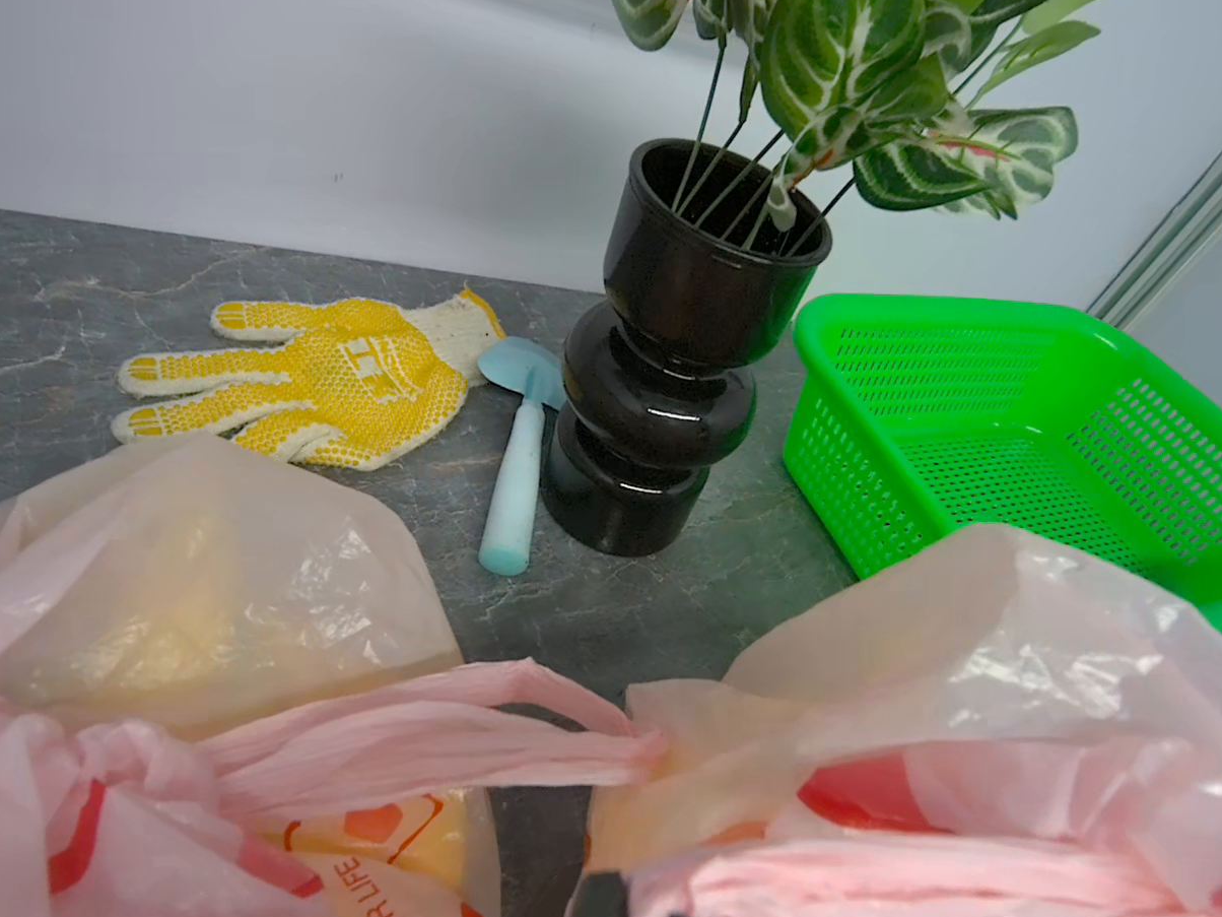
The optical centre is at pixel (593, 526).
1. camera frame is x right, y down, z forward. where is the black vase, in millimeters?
(39, -86, 278)
